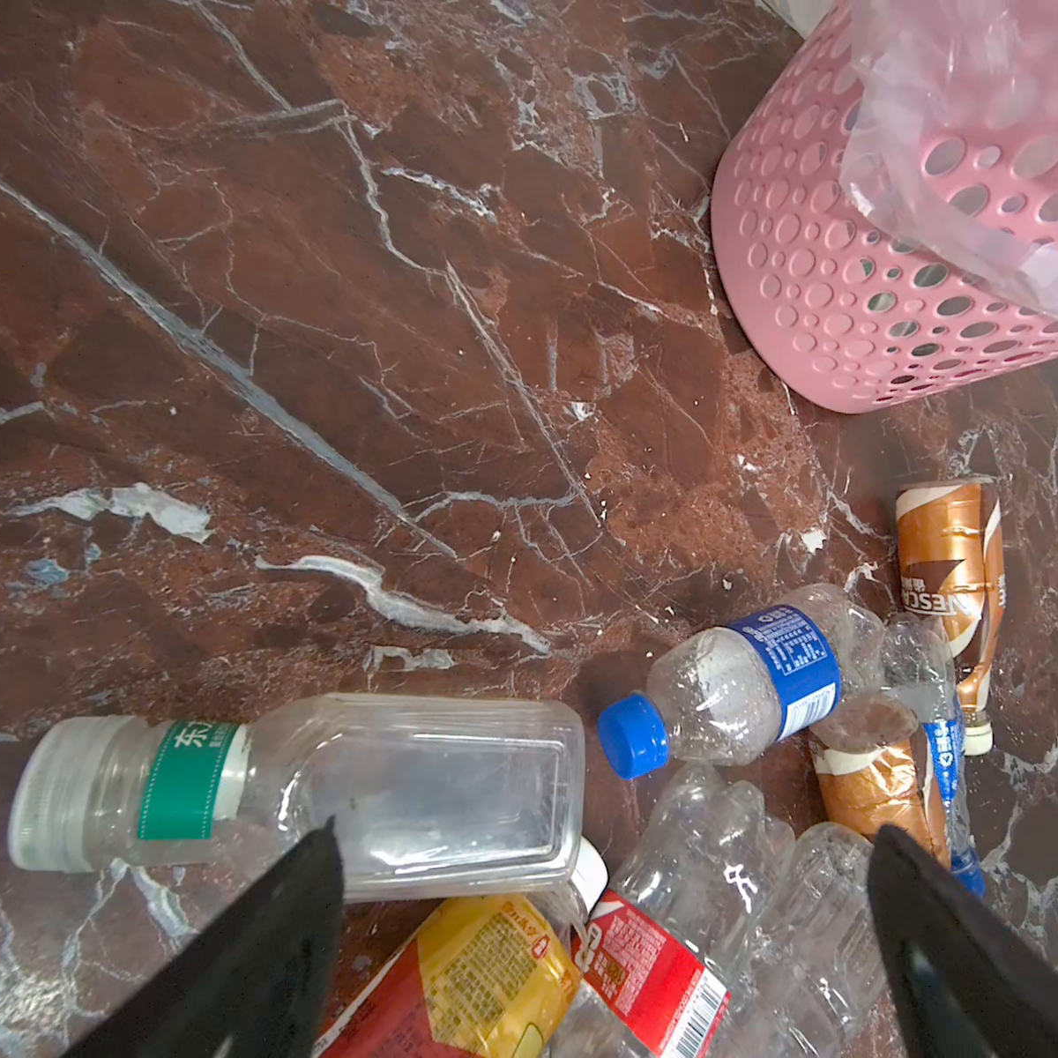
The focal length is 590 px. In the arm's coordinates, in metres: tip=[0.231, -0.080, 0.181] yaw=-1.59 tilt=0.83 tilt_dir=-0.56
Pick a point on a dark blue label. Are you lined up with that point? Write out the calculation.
Dark blue label: at (780, 633)
Spot straight below the gripper: (426, 772)
Error right in the picture ≈ 0.165 m
Error up in the picture ≈ 0.044 m
Picture right, in the arm's axes = (cos(yaw), sin(yaw)) = (cos(-1.59), sin(-1.59)) = (-0.019, -1.000)
Picture up, in the arm's axes = (-sin(yaw), cos(yaw)) = (1.000, -0.019)
Move = error right · picture right + error up · picture up = 0.165 · (-0.019, -1.000) + 0.044 · (1.000, -0.019) = (0.041, -0.166) m
Target = tip + move = (0.231, -0.080) + (0.041, -0.166) = (0.272, -0.246) m
Length of the move = √(0.041² + (-0.166)²) = 0.171 m
Lined up (within 0.02 m)? 0.171 ≥ 0.02, so no
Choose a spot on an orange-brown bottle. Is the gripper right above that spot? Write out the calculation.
Orange-brown bottle: at (945, 512)
Spot straight below the gripper: (426, 772)
Error right in the picture ≈ 0.310 m
Error up in the picture ≈ 0.116 m
Picture right, in the arm's axes = (cos(yaw), sin(yaw)) = (cos(-1.59), sin(-1.59)) = (-0.019, -1.000)
Picture up, in the arm's axes = (-sin(yaw), cos(yaw)) = (1.000, -0.019)
Move = error right · picture right + error up · picture up = 0.310 · (-0.019, -1.000) + 0.116 · (1.000, -0.019) = (0.110, -0.312) m
Target = tip + move = (0.231, -0.080) + (0.110, -0.312) = (0.341, -0.392) m
Length of the move = √(0.110² + (-0.312)²) = 0.331 m
Lined up (within 0.02 m)? 0.331 ≥ 0.02, so no
